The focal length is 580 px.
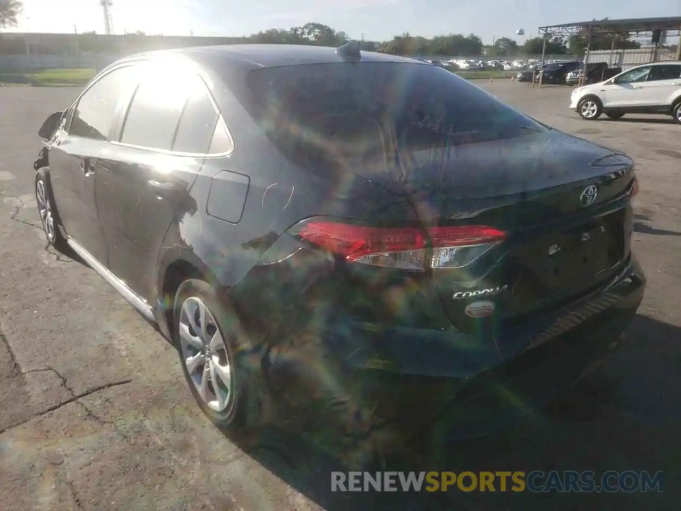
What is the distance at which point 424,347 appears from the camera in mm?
1966

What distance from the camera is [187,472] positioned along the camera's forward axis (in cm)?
255

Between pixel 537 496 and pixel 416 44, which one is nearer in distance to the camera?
pixel 537 496

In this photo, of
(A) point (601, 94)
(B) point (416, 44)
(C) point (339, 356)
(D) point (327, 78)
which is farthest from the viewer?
(B) point (416, 44)

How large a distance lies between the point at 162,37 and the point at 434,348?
76.2 metres

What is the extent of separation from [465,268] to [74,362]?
2.55 m

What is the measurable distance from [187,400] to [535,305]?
1.87 meters

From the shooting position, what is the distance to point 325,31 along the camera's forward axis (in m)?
41.3

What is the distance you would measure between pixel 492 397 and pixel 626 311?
3.11ft

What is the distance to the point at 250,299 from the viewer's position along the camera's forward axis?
2.28 metres

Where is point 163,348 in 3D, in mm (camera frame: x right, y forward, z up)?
(-1099, 3600, -575)

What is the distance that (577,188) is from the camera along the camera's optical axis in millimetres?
2207

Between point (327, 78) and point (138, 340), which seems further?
point (138, 340)

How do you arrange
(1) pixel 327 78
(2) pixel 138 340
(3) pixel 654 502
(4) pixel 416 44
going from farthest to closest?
(4) pixel 416 44, (2) pixel 138 340, (1) pixel 327 78, (3) pixel 654 502

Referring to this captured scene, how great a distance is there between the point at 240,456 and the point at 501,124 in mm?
2041

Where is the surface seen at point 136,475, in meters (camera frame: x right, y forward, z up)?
(-0.89, 2.53, -0.96)

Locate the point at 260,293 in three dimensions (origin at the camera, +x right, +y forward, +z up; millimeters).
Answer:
(-305, 2232, -144)

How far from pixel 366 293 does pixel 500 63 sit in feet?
197

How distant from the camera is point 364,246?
76.7 inches

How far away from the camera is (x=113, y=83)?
3.84 meters

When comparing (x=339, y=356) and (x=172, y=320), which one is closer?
(x=339, y=356)

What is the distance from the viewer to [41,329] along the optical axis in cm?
384

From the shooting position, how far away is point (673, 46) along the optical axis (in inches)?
1469
